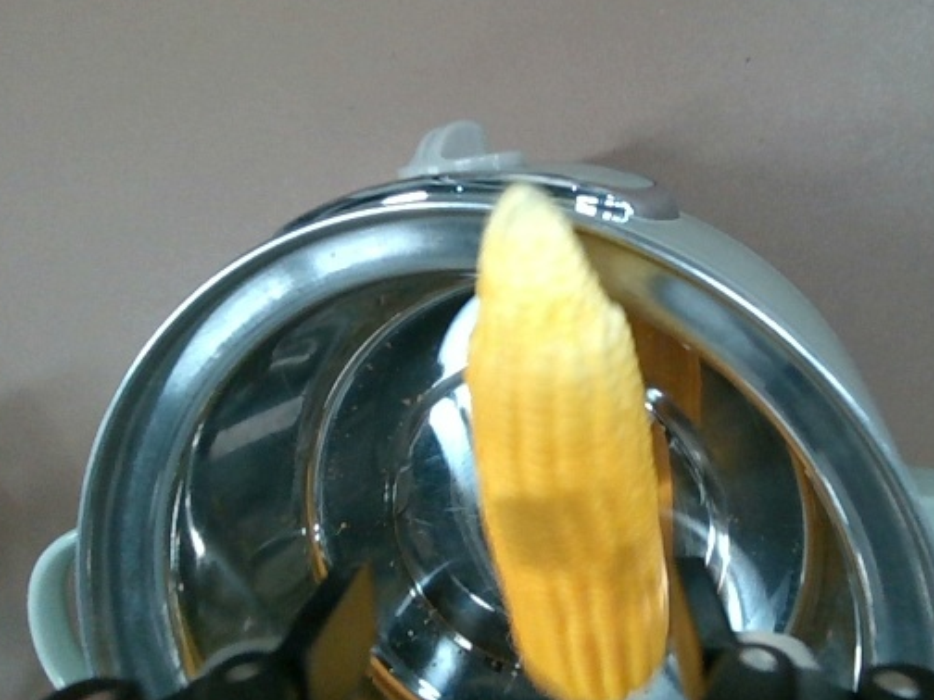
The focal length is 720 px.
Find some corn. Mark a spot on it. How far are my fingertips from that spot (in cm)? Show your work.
Where the fingertips would meet: pixel (522, 584), depth ≈ 16.4 cm
Corn: pixel (562, 430), depth ≈ 15.5 cm
Ahead = object depth - fingertip depth = 15.5 - 16.4 = -0.9 cm
Right of the fingertips ≈ 0.9 cm
Down from the fingertips ≈ -3.7 cm
Straight-line distance = sqrt(ahead^2 + right^2 + down^2) = sqrt((-0.9)^2 + 0.9^2 + (-3.7)^2) = 3.9 cm
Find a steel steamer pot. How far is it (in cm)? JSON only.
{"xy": [282, 439], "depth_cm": 21.9}
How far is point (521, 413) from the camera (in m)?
0.16
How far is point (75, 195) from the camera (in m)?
0.36
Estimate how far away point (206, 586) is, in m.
0.21
